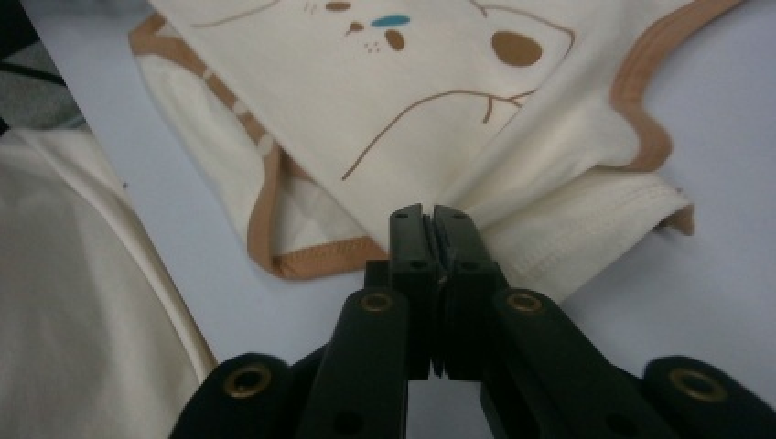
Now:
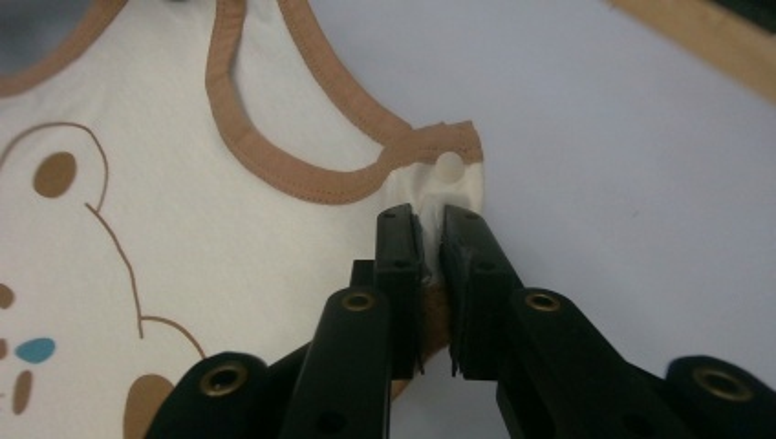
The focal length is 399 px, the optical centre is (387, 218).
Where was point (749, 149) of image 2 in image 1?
out of view
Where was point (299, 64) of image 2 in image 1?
out of view
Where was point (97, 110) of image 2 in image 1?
out of view
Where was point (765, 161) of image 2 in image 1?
out of view
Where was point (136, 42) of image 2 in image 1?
out of view
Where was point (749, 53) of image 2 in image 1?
out of view
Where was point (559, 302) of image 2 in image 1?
on the gripper
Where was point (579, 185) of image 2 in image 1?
out of view
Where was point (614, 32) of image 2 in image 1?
out of view
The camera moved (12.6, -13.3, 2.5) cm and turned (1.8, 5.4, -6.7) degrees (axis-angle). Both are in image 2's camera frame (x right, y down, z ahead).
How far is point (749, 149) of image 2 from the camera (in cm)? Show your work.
Same point in image 1: out of view, so can't triangulate
Depth ≈ 21.1 cm
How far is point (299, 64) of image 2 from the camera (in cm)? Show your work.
Same point in image 1: out of view, so can't triangulate
Depth ≈ 15.2 cm
